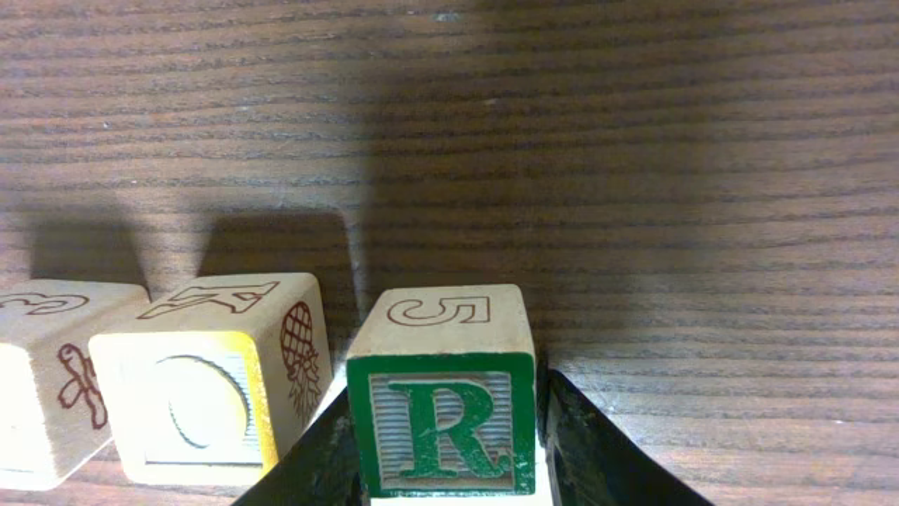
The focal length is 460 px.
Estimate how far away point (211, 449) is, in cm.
7.7
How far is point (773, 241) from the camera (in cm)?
9.1
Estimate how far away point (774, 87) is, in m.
0.08
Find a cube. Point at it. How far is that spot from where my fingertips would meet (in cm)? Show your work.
Where the fingertips would meet: at (443, 418), depth ≈ 9.5 cm
Cube: at (441, 350), depth ≈ 7.1 cm
Ahead = object depth - fingertip depth = 7.1 - 9.5 = -2.4 cm
Right of the fingertips ≈ 0.0 cm
Down from the fingertips ≈ -1.9 cm
Total distance = √(ahead² + right² + down²) = √((-2.4)² + 0.0² + (-1.9)²) = 3.1 cm
